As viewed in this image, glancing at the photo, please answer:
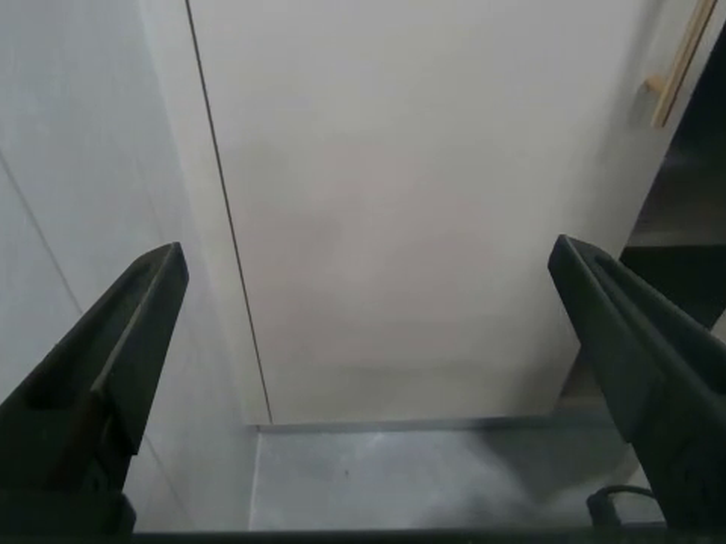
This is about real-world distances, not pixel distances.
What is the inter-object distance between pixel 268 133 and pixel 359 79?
8.2 cm

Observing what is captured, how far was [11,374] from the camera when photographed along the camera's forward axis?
0.569 feet

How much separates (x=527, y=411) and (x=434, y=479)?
172mm

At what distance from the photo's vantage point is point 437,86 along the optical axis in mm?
381

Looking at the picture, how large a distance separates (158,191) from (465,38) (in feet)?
0.800

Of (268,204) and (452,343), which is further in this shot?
(452,343)

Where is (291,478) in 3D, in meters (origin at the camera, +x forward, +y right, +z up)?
(0.733, -0.110, -0.312)

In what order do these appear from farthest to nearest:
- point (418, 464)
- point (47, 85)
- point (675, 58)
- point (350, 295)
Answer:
point (418, 464), point (350, 295), point (675, 58), point (47, 85)

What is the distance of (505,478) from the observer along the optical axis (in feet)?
2.456

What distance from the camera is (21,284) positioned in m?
0.180

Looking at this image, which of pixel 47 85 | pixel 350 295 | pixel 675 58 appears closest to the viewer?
pixel 47 85

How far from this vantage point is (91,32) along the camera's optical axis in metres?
0.242

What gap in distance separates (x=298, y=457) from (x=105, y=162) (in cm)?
61.4

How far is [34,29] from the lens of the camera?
0.603ft

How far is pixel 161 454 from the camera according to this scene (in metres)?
0.349

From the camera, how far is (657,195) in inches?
18.92

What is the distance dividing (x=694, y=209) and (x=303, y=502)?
0.613m

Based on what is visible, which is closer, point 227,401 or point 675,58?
point 675,58

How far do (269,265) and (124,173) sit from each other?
0.703 ft

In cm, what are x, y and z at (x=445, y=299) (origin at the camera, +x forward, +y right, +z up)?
(53.7, 8.8, -3.0)

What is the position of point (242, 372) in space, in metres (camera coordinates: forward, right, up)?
(0.582, -0.145, -0.121)

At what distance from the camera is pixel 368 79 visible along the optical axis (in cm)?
37.0

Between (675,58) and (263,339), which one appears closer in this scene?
(675,58)
